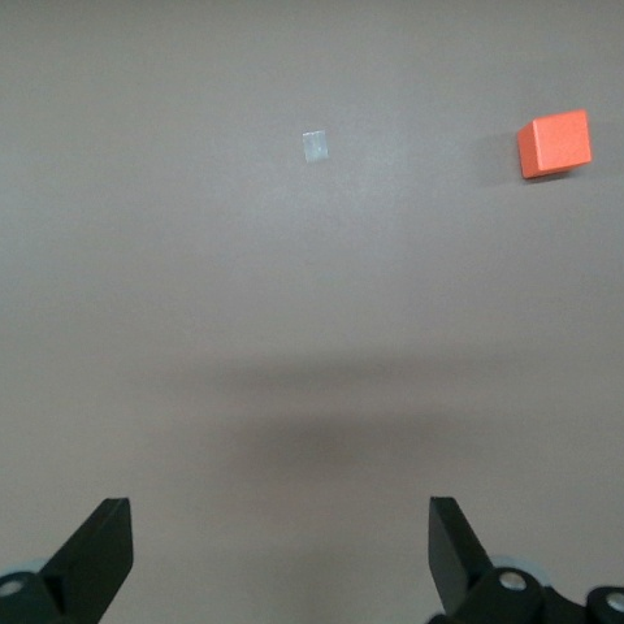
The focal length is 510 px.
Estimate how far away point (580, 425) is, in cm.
55.1
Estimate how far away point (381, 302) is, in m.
0.551
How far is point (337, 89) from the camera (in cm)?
52.5
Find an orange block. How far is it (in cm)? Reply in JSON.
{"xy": [554, 142], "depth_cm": 47.6}
